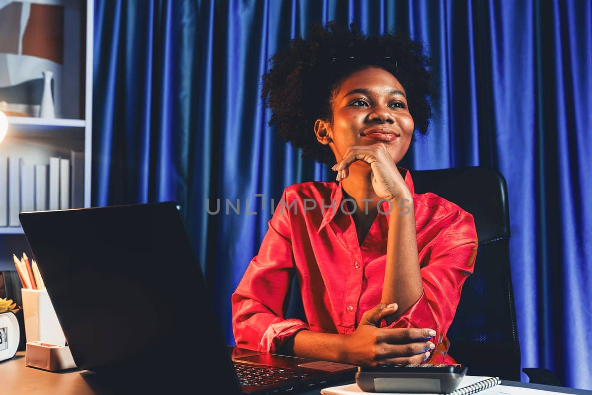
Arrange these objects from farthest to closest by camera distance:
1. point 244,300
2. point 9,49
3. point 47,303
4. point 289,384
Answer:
point 9,49 > point 244,300 > point 47,303 > point 289,384

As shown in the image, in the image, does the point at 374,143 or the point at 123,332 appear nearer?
the point at 123,332

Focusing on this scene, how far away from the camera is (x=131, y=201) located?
2.04m

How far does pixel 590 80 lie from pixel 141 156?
1694mm

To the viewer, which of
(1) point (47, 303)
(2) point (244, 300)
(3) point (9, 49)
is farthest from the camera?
(3) point (9, 49)

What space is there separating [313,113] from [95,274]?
3.40 ft

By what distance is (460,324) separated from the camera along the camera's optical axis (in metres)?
1.40

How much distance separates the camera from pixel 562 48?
83.3 inches

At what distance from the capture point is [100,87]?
2.04 m

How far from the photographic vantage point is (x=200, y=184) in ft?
6.68

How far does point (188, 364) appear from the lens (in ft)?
2.20

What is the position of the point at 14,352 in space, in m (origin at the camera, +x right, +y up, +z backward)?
(-0.54, -0.30, -1.07)

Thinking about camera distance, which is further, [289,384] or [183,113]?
[183,113]

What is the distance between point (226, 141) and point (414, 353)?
1.28 metres

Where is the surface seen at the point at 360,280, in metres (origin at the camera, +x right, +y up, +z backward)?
(0.16, -0.20, -1.34)

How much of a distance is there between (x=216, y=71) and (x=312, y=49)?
0.55m

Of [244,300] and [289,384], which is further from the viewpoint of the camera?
[244,300]

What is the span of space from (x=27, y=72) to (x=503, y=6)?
70.1 inches

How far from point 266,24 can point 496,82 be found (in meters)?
0.89

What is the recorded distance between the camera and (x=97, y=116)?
6.64ft

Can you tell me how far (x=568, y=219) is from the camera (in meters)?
2.04

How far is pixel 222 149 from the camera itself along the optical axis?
2053 mm

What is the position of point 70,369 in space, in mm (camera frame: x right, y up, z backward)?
(-377, -288, -935)
